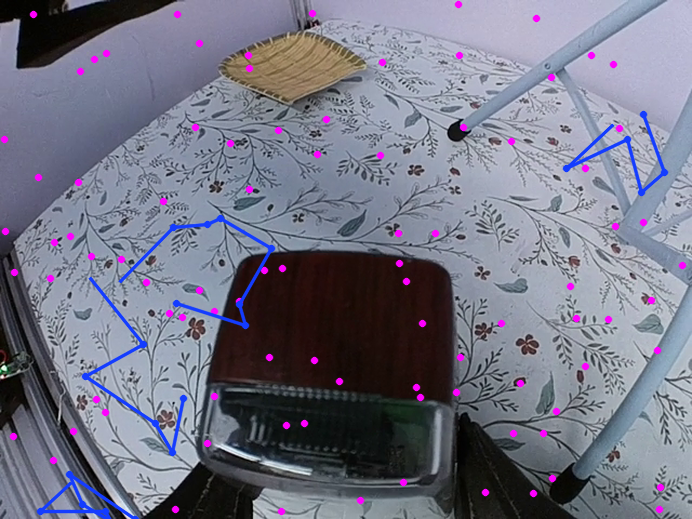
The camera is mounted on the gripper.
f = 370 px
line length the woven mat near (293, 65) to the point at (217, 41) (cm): 19.6
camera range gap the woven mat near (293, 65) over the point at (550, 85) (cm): 6.6
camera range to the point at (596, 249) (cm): 28.0
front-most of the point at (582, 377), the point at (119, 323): point at (582, 377)
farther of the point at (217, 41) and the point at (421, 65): point at (217, 41)
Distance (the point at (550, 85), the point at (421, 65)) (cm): 19.6
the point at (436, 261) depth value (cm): 29.2
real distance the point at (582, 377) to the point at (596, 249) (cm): 12.4
